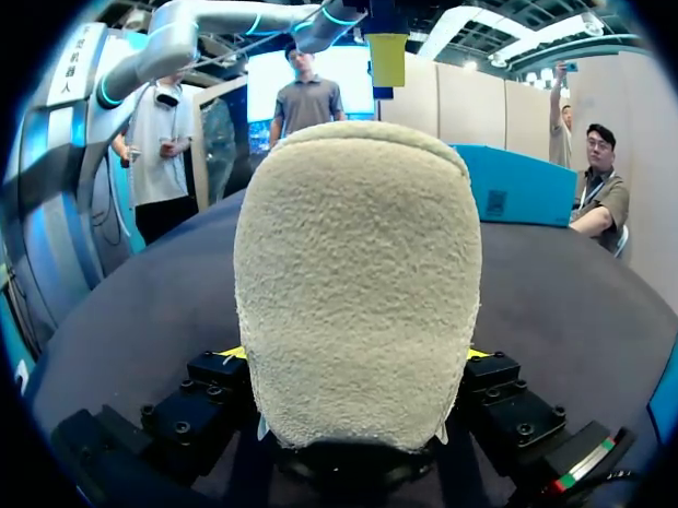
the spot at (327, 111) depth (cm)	138.0
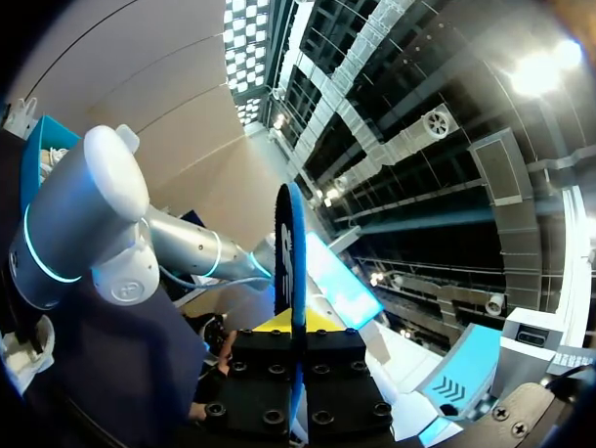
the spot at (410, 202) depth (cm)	513.5
